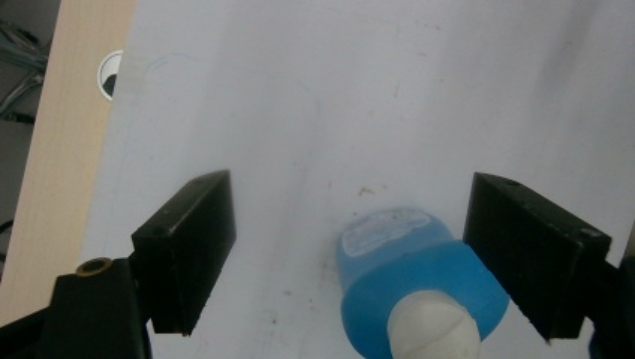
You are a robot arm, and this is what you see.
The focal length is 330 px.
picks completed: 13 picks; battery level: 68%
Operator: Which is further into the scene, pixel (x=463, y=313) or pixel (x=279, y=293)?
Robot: It's pixel (x=279, y=293).
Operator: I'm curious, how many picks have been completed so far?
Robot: So far, 13 picks have been completed.
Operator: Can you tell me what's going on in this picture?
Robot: A blue object with a white rounded top sits between two black gripper fingers above a pale, slightly marked surface with a wooden edge at the left.
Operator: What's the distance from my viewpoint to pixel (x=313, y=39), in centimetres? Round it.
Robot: About 31cm.
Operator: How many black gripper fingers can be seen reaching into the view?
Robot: Two
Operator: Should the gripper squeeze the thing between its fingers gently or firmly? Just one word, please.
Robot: Gently
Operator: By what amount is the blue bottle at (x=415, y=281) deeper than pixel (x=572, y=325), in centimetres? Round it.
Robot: Depth difference is 7cm.
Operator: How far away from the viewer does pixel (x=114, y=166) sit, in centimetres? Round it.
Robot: 32cm.
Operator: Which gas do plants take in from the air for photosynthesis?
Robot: Carbon dioxide
